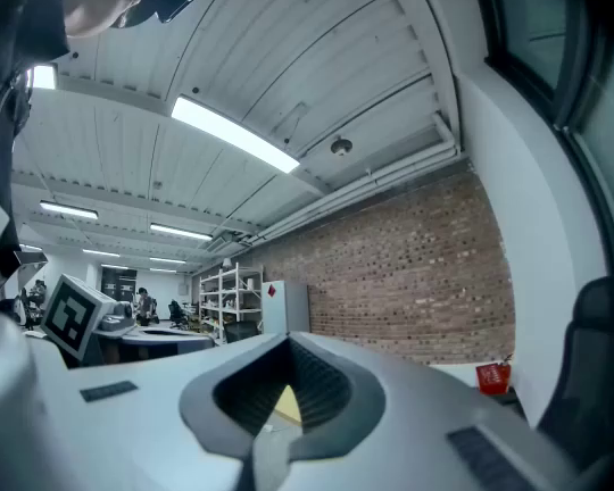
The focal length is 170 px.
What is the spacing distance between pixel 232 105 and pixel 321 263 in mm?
2347

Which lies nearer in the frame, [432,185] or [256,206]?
[432,185]

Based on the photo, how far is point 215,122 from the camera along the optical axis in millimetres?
1015

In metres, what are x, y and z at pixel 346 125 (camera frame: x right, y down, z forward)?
(0.430, -1.253, 1.586)

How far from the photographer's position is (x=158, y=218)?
2765 millimetres

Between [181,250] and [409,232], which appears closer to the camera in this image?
[409,232]

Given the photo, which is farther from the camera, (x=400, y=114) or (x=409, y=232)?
(x=409, y=232)

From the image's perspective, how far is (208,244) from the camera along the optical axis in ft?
13.426

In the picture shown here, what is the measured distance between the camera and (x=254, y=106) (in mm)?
1251

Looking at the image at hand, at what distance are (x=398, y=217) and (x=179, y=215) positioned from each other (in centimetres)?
341.7

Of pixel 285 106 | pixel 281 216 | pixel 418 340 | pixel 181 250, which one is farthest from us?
pixel 181 250

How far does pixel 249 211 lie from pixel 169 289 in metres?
4.157

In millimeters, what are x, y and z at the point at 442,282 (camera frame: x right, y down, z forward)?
(1486, 394, 1614)

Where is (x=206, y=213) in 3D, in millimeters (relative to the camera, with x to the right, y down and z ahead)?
(-1895, -623, 2903)

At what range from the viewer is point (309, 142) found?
1775mm

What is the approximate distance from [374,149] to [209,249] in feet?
13.933

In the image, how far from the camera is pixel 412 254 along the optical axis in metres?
1.886

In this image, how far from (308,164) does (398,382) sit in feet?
7.695

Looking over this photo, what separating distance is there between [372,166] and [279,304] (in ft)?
7.700

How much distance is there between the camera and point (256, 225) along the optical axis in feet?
12.161

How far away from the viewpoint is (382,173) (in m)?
1.830

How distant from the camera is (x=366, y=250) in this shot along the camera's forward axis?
227.7cm

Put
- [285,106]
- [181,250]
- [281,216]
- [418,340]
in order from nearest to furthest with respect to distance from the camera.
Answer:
[285,106] < [418,340] < [281,216] < [181,250]
